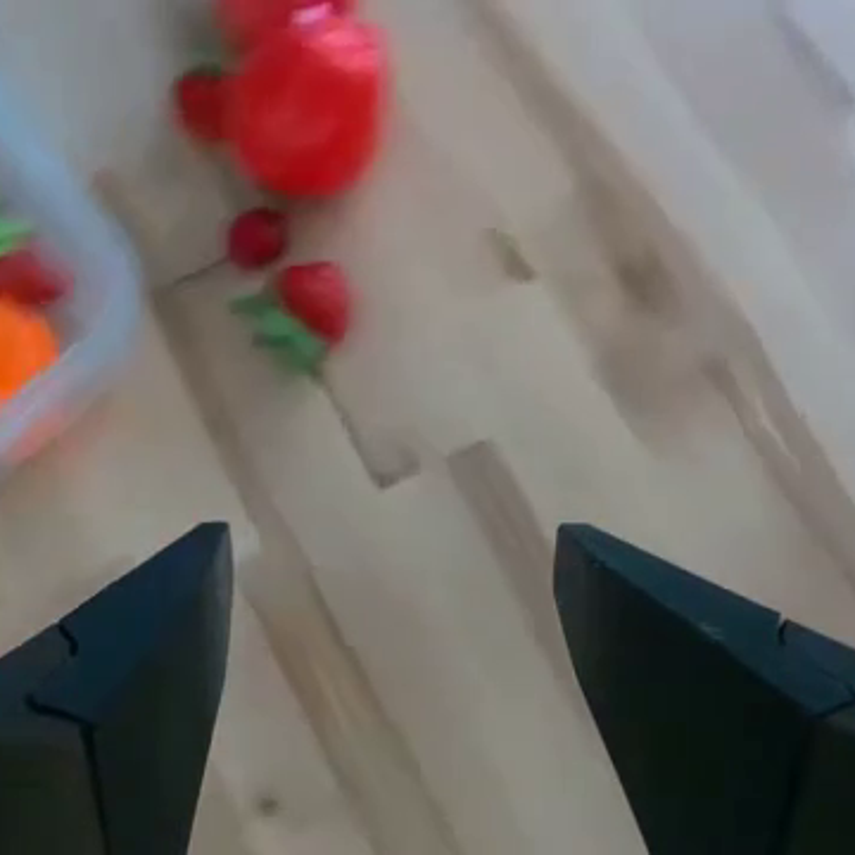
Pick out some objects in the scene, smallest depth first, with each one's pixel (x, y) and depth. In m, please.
1. red toy cherry: [305, 108]; 0.246 m
2. red toy strawberry: [307, 309]; 0.253 m
3. red toy cherry: [319, 295]; 0.253 m
4. red toy cherry: [260, 236]; 0.269 m
5. red toy strawberry: [200, 98]; 0.280 m

